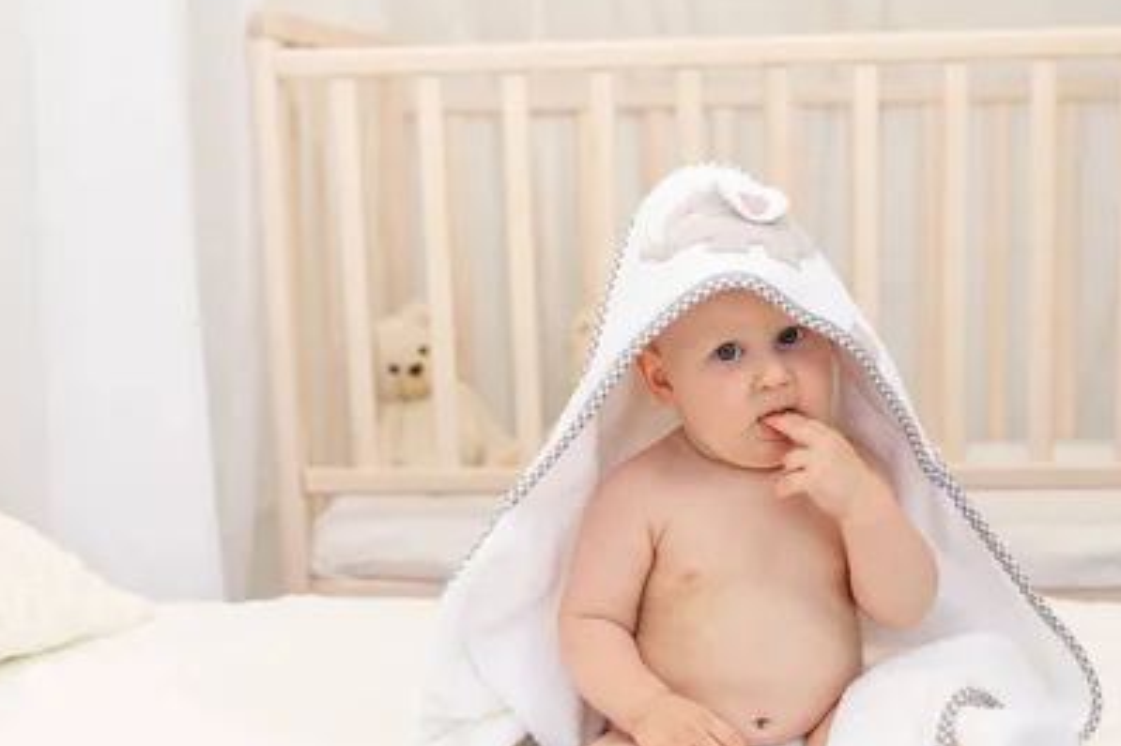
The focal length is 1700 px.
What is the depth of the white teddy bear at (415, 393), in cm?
260.9
